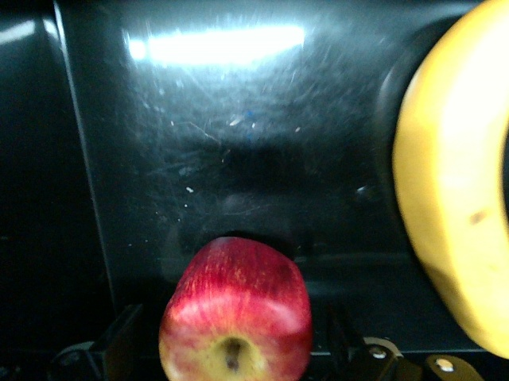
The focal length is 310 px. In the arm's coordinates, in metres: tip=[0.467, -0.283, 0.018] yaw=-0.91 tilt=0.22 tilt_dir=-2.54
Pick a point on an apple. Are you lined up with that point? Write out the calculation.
Apple: at (235, 313)
Where the gripper would land: (237, 310)
Error right in the picture ≈ 0.003 m
Error up in the picture ≈ 0.028 m
Picture right, in the arm's axes = (cos(yaw), sin(yaw)) = (cos(-0.91), sin(-0.91)) = (0.614, -0.790)
Picture up, in the arm's axes = (-sin(yaw), cos(yaw)) = (0.790, 0.614)
Move = error right · picture right + error up · picture up = 0.003 · (0.614, -0.790) + 0.028 · (0.790, 0.614) = (0.024, 0.015) m
New position = tip + move = (0.467, -0.283) + (0.024, 0.015) = (0.491, -0.268) m
Distance to move = √(0.024² + 0.015²) = 0.028 m
Lined up (within 0.02 m)? 0.028 ≥ 0.02, so no
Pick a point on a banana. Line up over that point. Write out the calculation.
Banana: at (452, 199)
Where the gripper would land: (237, 310)
Error right in the picture ≈ 0.098 m
Error up in the picture ≈ 0.064 m
Picture right, in the arm's axes = (cos(yaw), sin(yaw)) = (cos(-0.91), sin(-0.91)) = (0.614, -0.790)
Picture up, in the arm's axes = (-sin(yaw), cos(yaw)) = (0.790, 0.614)
Move = error right · picture right + error up · picture up = 0.098 · (0.614, -0.790) + 0.064 · (0.790, 0.614) = (0.111, -0.038) m
New position = tip + move = (0.467, -0.283) + (0.111, -0.038) = (0.578, -0.321) m
Distance to move = √(0.111² + (-0.038)²) = 0.117 m
Lined up before moving (within 0.02 m)? 0.117 ≥ 0.02, so no
